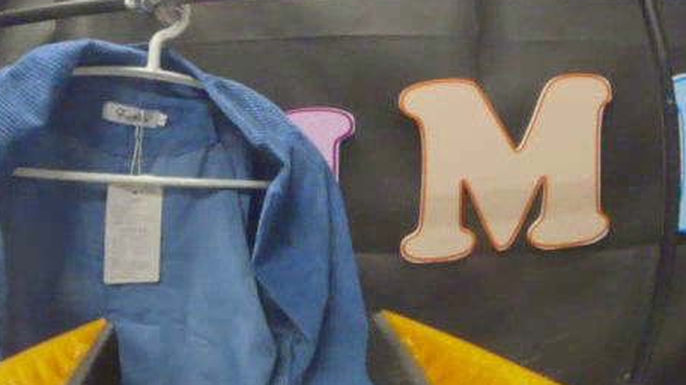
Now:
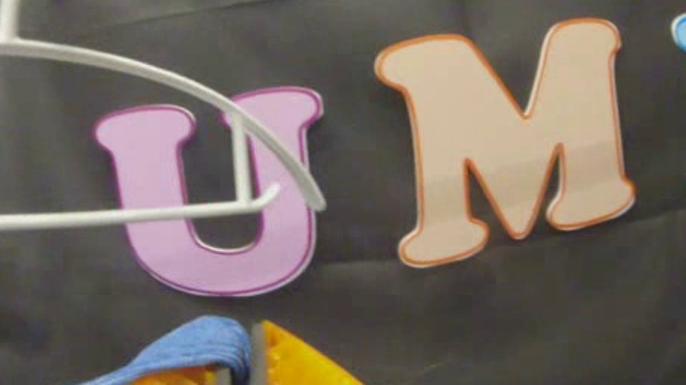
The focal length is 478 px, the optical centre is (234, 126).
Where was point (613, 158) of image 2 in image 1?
[591, 194]
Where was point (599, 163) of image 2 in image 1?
[578, 196]
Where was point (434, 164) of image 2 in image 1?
[436, 181]
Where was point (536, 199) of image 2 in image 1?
[519, 219]
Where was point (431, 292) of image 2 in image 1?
[427, 285]
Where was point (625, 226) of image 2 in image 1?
[599, 252]
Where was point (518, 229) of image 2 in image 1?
[501, 242]
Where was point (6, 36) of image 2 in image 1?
[153, 68]
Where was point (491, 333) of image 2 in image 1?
[467, 325]
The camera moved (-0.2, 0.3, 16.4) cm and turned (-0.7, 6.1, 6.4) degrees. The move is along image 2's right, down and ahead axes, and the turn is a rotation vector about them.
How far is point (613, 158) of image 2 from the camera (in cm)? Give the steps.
Match in image 1: (591, 194)
Lens distortion: too large to triangulate
Depth by eye ≈ 50.5 cm
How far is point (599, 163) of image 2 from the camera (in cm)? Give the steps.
Match in image 1: (578, 196)
Lens distortion: too large to triangulate
Depth by eye ≈ 51.0 cm
